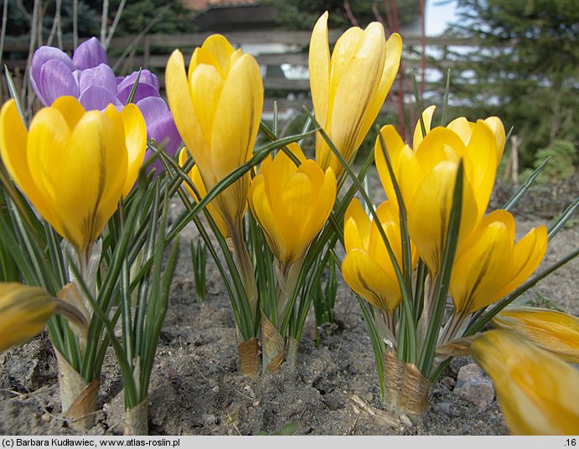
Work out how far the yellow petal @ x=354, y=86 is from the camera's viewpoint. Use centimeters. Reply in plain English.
Looking through the camera, the yellow petal @ x=354, y=86 is about 19.4 centimeters away.

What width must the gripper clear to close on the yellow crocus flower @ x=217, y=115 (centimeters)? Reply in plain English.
Edge to edge, the yellow crocus flower @ x=217, y=115 spans 2.0 centimeters.

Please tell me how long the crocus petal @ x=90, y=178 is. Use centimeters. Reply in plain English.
Measured along its longest side, the crocus petal @ x=90, y=178 is about 3.2 centimeters.

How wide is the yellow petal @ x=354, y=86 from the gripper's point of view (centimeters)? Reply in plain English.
The true width of the yellow petal @ x=354, y=86 is 1.1 centimeters.

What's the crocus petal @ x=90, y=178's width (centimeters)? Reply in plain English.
The real-world width of the crocus petal @ x=90, y=178 is close to 1.7 centimeters.

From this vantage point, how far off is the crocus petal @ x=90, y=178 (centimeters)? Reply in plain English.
The crocus petal @ x=90, y=178 is at a depth of 17.1 centimeters.

